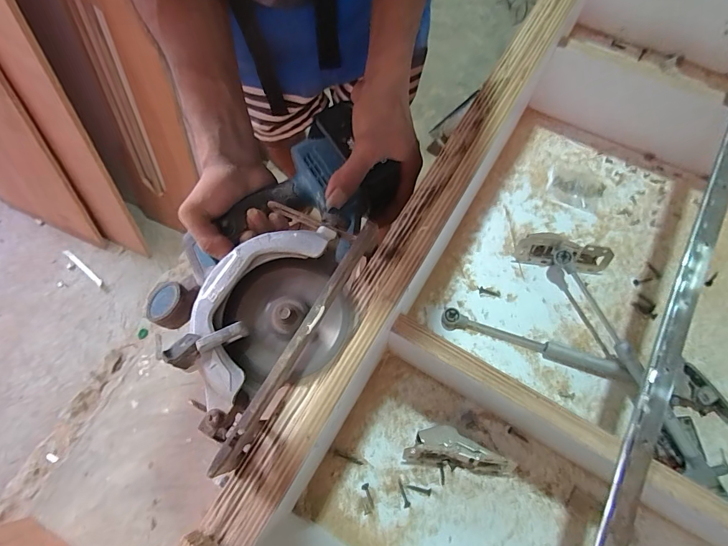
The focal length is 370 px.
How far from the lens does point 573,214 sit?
0.50 meters

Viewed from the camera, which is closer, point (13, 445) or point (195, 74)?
point (195, 74)

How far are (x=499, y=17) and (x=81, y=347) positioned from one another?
2.09 meters

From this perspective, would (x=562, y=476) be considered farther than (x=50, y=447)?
No

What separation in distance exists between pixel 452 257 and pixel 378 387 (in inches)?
7.48

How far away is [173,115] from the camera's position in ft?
3.68

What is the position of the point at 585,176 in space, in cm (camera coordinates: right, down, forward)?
(30.8, -13.4, 51.9)

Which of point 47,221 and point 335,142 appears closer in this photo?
point 335,142

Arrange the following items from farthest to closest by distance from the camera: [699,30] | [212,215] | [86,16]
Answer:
[86,16]
[699,30]
[212,215]

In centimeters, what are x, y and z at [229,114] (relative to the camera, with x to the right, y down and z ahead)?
(-13.8, -16.2, 38.2)

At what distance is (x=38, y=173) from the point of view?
132.4 centimetres

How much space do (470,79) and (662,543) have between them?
141.8 cm

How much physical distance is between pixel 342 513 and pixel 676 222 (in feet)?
1.80

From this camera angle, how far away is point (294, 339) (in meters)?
0.26

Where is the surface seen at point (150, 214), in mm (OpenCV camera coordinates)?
(-889, -245, 1559)

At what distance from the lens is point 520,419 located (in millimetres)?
399

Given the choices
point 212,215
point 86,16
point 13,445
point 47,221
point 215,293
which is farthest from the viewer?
point 47,221

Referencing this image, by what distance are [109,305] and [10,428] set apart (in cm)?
52.0

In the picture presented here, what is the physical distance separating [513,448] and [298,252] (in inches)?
12.36

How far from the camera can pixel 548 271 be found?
1.559 feet

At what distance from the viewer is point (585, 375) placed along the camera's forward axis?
0.43 metres

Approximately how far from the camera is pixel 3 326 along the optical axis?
145.1cm

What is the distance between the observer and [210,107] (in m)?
0.37
